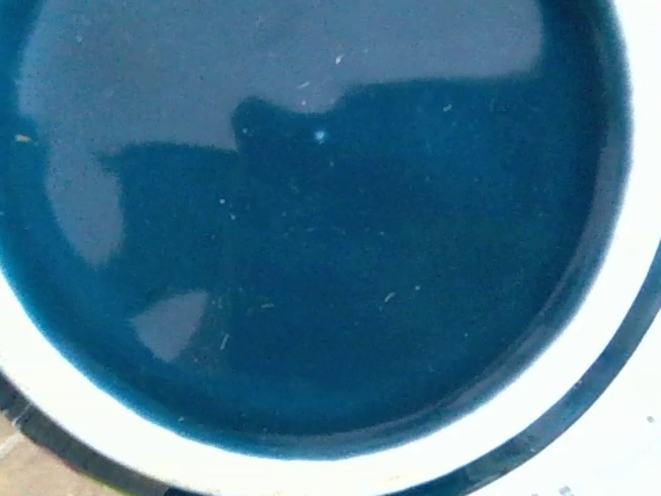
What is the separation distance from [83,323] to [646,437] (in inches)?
17.43

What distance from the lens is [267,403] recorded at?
0.218 feet

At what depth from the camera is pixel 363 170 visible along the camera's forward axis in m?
0.07

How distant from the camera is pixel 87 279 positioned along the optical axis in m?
0.07

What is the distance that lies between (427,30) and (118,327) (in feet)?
0.18

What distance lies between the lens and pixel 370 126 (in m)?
0.07

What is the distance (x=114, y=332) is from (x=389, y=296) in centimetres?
3.5

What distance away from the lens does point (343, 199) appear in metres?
0.07

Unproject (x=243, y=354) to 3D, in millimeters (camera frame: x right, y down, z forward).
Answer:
(-11, 14, 68)

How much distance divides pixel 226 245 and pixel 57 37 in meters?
0.03

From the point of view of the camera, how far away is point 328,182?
67 mm

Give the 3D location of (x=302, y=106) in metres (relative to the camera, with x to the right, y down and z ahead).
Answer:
(-0.004, -0.018, 0.068)

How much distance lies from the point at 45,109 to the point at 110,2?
16 millimetres

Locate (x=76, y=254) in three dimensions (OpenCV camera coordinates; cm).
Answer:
(-3.3, 0.1, 6.7)

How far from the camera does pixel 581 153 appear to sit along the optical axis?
6.7cm

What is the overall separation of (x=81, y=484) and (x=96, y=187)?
1.249 ft

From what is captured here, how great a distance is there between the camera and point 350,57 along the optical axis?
0.224 ft

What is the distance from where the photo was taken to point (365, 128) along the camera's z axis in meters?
0.07
